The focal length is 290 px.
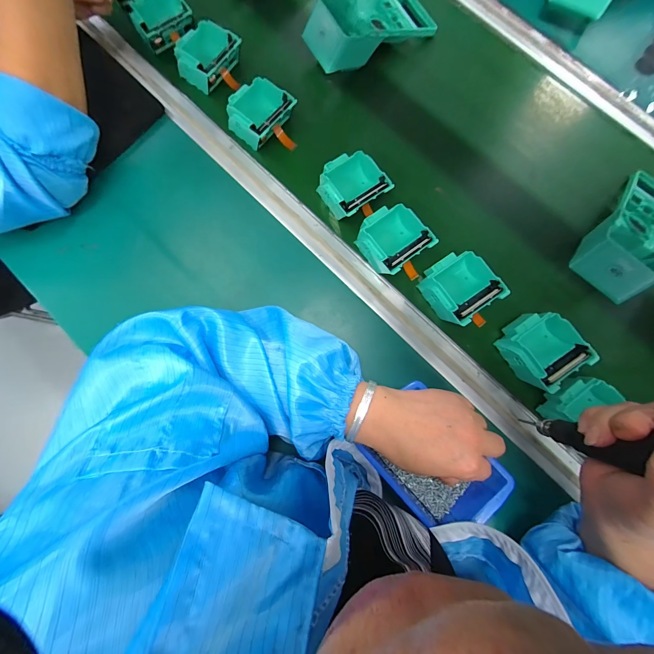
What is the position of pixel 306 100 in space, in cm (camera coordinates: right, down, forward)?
(-3.0, -33.3, 42.7)

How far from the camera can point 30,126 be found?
1.021ft

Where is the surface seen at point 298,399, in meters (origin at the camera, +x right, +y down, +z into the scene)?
(-0.025, 0.064, 0.255)

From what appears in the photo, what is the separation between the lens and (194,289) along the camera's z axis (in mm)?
371

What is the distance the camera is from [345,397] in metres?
0.269

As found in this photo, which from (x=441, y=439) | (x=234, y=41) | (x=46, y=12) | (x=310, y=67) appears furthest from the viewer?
(x=310, y=67)

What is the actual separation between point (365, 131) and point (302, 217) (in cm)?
15.9

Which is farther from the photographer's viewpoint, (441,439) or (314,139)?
(314,139)

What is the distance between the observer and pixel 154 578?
0.135 m

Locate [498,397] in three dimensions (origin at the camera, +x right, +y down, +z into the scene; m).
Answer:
(0.210, 0.086, 0.356)

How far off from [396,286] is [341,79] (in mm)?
328

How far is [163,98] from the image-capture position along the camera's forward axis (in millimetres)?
419

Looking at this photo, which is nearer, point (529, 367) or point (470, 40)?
point (529, 367)

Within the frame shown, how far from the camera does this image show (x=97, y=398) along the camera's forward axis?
242mm

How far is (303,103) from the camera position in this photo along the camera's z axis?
0.427 m

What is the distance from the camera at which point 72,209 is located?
39.5 centimetres

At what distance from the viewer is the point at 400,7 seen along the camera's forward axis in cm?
42.9

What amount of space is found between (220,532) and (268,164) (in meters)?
0.423

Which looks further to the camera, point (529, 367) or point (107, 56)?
point (107, 56)

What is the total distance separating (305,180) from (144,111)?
0.251 meters

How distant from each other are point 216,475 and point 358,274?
0.904ft

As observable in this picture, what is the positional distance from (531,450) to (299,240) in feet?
1.275

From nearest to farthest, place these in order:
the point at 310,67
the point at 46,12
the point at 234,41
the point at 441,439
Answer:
the point at 441,439, the point at 46,12, the point at 234,41, the point at 310,67
